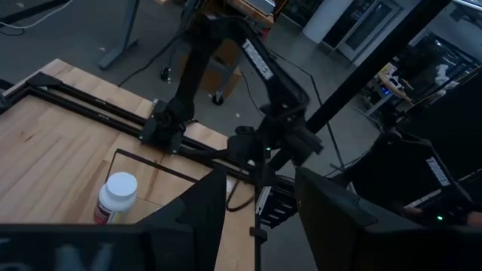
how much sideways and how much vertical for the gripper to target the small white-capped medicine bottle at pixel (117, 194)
231 millimetres to the left and 184 millimetres down

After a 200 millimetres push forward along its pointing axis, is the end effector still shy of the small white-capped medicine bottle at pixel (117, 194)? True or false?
true

